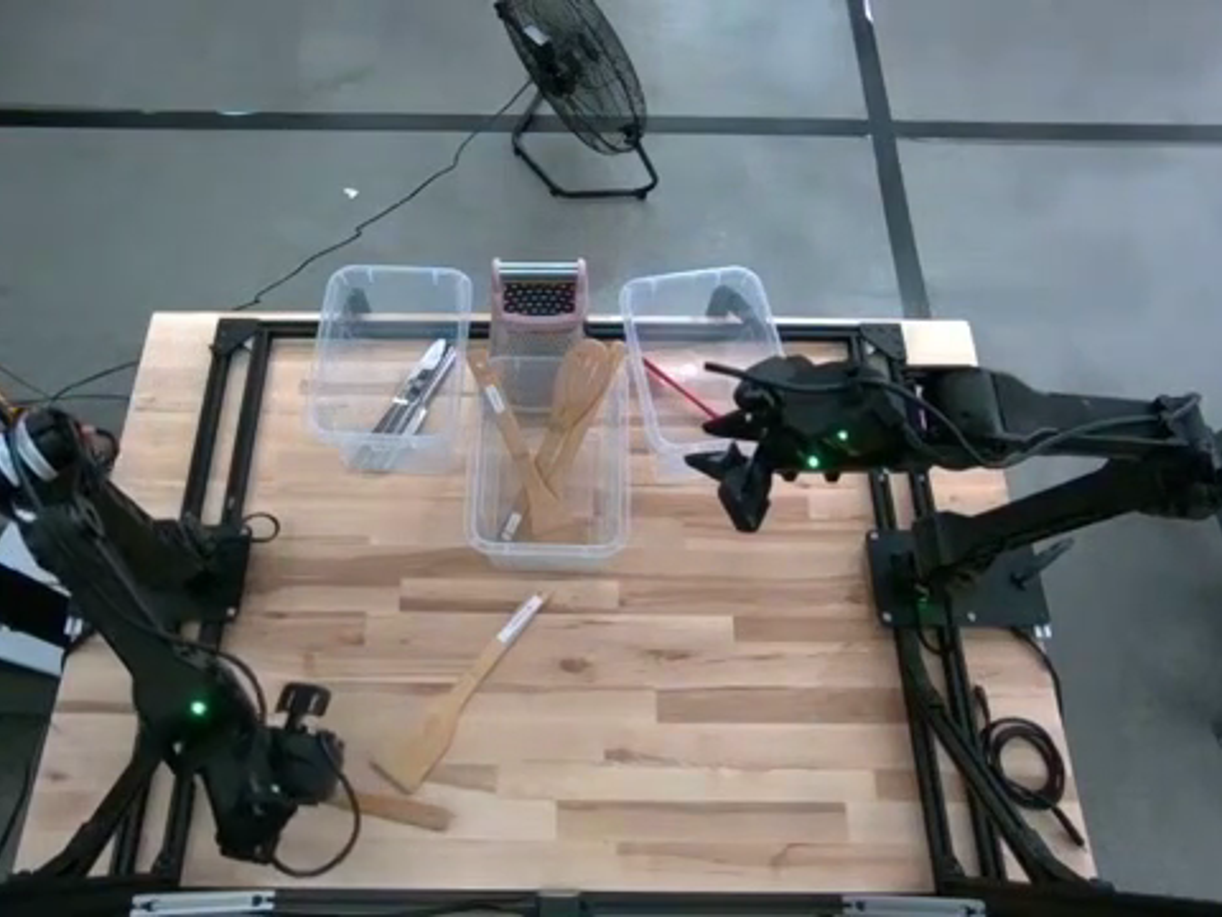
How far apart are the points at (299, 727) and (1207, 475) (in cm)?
88.0
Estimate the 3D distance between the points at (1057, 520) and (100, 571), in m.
0.881
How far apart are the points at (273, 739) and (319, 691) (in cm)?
8.4
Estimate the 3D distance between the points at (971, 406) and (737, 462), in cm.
18.7
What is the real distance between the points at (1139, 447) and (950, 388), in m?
0.162
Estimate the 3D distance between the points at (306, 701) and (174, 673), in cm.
20.2
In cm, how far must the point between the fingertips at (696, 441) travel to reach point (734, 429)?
3.9
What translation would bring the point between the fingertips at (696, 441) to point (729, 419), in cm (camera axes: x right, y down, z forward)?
3.0, -2.2, -1.5
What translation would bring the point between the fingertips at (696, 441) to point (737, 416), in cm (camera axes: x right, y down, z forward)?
3.6, -2.4, -2.1
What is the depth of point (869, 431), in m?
0.619
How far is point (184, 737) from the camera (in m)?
0.706
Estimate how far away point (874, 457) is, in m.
0.665
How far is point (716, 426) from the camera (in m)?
0.812
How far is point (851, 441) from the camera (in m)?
0.628
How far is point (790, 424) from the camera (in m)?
0.696
